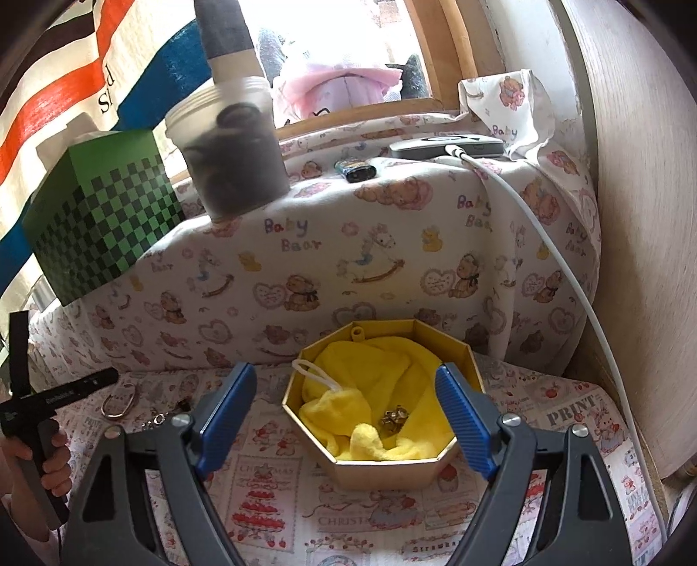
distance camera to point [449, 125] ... 23 cm
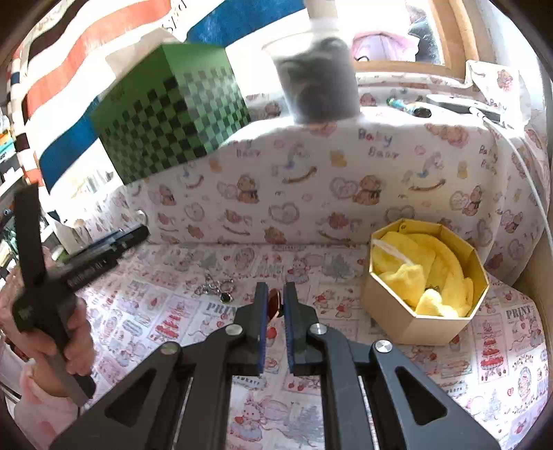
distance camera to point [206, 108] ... 19 cm
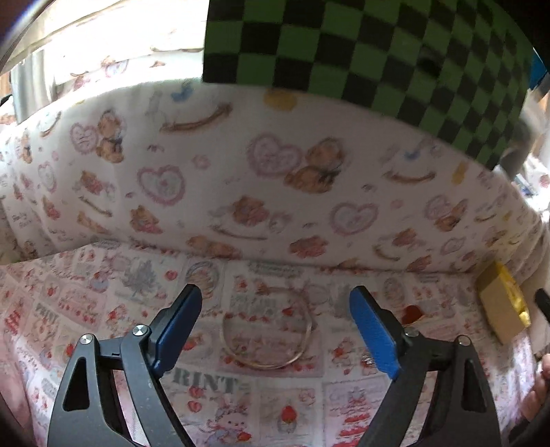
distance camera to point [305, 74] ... 6 cm
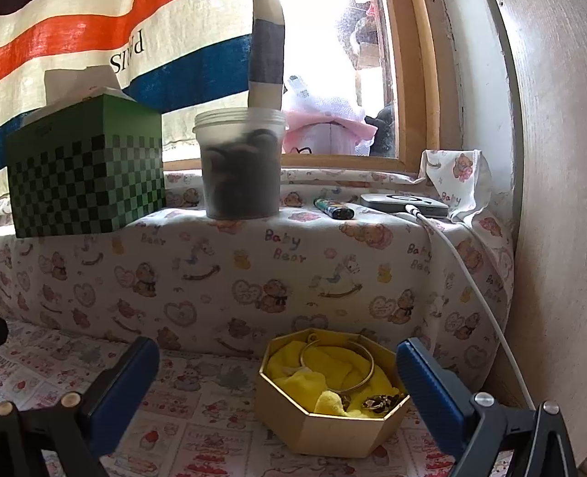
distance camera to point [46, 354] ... 22 cm
